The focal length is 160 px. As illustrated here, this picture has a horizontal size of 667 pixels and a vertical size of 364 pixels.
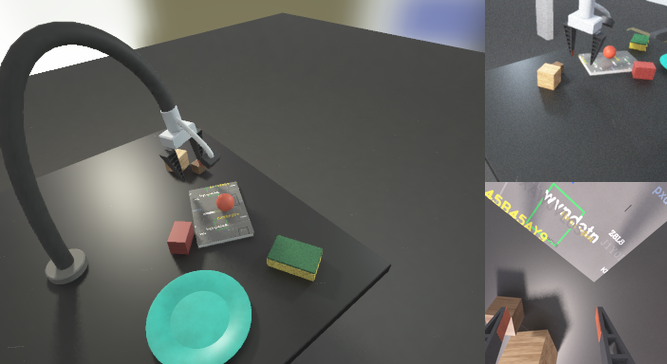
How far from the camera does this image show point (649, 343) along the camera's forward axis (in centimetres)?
23.0

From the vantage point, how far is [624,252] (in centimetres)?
14.7

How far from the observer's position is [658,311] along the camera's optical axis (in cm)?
19.9

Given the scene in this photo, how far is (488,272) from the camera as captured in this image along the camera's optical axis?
0.606 ft

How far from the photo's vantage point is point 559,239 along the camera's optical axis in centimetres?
14.5

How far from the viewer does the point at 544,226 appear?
0.456ft

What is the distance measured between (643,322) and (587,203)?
0.532ft

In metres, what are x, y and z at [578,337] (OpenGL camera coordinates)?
(0.003, -0.092, -0.234)

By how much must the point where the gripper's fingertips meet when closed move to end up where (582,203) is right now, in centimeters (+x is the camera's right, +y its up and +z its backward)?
(2.5, 8.8, 1.0)

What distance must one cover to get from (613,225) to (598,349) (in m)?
0.188

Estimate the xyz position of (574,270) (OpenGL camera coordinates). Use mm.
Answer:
(-2, 3, -176)

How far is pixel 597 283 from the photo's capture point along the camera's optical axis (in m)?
0.183

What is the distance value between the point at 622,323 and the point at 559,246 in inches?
5.30

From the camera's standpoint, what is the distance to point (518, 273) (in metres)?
0.183

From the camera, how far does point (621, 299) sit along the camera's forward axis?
19.3 centimetres

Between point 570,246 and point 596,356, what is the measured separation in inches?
7.49

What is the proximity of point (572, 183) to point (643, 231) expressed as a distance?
0.069 meters

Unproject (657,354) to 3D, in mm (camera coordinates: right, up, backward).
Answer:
(118, -119, -241)
